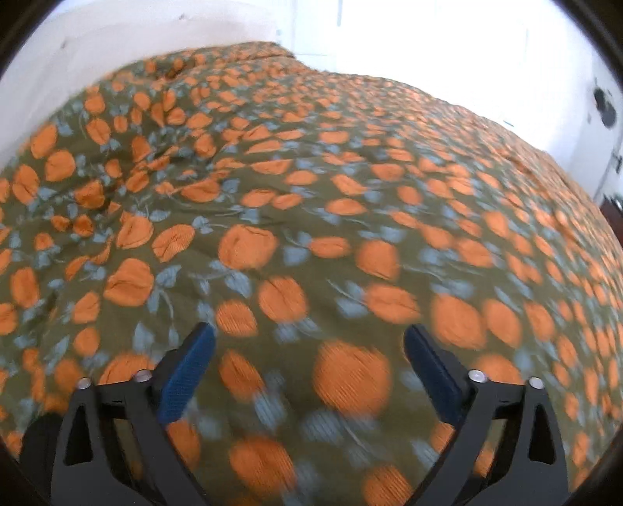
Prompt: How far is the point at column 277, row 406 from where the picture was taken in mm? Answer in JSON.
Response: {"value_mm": 123}

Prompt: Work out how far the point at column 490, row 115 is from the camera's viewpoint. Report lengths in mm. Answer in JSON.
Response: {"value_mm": 1299}

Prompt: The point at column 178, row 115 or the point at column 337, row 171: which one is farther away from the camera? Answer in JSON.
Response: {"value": "point at column 178, row 115"}

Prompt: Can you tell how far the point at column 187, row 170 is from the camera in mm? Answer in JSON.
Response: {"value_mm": 292}

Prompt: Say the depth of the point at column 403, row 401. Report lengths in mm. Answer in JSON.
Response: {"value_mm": 118}

